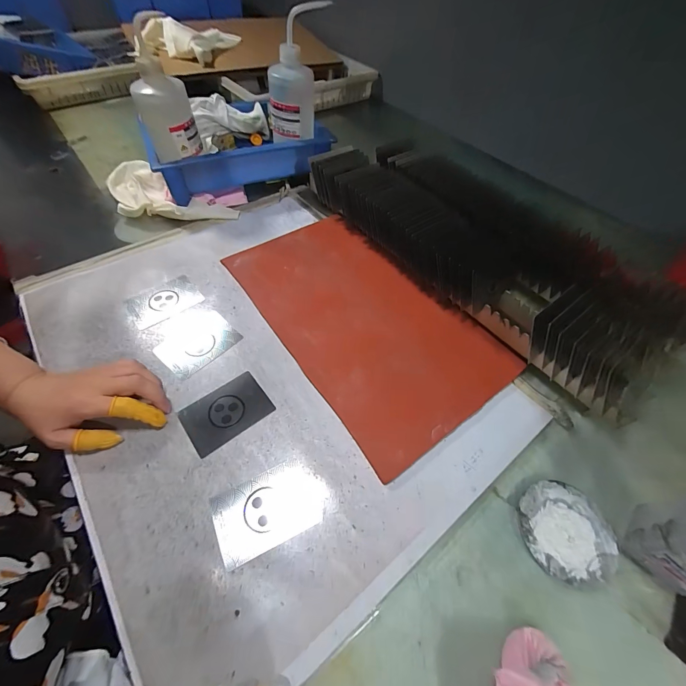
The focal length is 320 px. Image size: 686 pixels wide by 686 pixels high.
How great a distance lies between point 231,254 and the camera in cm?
49.8

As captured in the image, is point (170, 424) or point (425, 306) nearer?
point (170, 424)

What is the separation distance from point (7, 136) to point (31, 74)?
0.577 m

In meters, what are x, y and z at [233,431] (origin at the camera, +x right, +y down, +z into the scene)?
(-0.115, 0.093, 0.339)

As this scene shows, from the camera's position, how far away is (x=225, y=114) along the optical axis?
614 mm

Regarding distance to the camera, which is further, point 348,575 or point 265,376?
point 265,376

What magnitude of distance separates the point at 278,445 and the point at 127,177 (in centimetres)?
60.6

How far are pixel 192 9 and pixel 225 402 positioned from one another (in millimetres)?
1336

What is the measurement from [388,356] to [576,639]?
0.944 ft

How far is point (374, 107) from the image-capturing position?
2.992ft

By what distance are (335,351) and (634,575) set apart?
13.94 inches

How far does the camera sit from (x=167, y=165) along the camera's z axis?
49.5 centimetres

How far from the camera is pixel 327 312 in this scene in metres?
0.436

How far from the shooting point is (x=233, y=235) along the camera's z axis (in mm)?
543

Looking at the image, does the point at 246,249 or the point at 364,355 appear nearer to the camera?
the point at 364,355

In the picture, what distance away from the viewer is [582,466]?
0.346 meters

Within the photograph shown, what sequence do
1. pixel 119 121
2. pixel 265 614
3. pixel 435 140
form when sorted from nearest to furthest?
pixel 265 614, pixel 435 140, pixel 119 121

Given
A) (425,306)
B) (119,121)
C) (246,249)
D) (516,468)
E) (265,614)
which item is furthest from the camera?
(119,121)

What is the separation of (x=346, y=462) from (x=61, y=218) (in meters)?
1.687

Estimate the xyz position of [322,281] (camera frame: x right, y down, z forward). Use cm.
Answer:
(-3.0, -9.0, 47.3)

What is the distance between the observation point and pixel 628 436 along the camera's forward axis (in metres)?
0.363

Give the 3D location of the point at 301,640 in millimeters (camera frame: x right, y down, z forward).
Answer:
(-31, 224, 244)

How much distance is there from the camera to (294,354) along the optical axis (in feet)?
1.301
